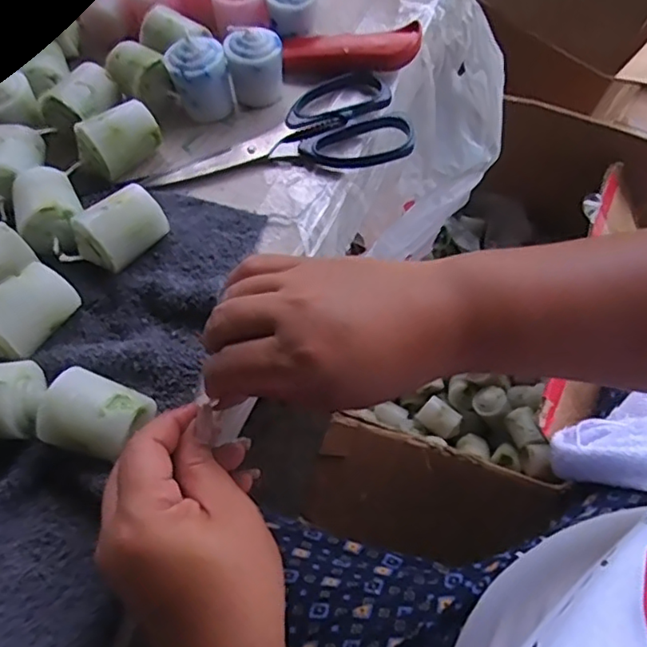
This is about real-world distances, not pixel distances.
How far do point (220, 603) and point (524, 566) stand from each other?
200 millimetres

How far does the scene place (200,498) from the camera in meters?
0.255

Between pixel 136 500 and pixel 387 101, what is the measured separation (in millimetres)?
310

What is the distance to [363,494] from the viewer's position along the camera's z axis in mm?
626

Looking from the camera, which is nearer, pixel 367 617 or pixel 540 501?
pixel 367 617

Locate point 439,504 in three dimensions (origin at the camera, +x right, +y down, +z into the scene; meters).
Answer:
(0.124, 0.193, 0.632)

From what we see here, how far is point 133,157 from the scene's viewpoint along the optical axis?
0.375 meters

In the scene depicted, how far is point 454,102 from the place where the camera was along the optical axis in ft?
1.812

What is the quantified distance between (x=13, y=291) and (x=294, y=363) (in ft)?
0.531

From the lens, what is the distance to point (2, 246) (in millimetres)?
322

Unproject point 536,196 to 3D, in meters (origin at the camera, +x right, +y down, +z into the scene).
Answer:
(0.272, -0.163, 0.757)

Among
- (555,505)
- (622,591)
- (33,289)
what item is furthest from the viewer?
(555,505)

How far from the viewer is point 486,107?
0.544 metres

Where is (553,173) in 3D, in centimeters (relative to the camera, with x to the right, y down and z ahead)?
(28.3, -18.4, 72.9)

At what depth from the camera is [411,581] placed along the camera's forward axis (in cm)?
44.9

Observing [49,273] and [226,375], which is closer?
[226,375]

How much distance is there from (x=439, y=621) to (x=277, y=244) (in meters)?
0.272

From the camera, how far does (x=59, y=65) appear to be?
0.410 m

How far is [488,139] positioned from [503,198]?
9.02 inches

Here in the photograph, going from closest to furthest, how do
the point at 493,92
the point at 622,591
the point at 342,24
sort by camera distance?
the point at 622,591 → the point at 342,24 → the point at 493,92

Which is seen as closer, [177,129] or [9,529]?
[9,529]

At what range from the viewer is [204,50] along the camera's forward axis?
375 mm

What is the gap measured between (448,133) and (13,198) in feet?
1.322
